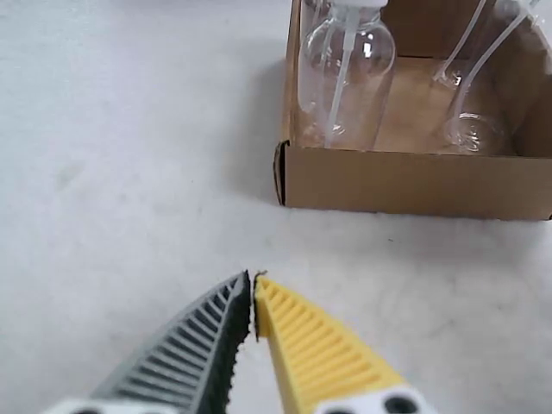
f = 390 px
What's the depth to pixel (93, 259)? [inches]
9.0 in, roughly.
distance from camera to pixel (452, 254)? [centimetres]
Roughly 21.0 cm.
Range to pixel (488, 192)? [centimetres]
The camera is 21.2 cm from pixel (488, 192).
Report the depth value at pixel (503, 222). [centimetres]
22.5 cm.
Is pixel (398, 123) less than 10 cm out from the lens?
no
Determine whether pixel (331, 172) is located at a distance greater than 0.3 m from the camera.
no
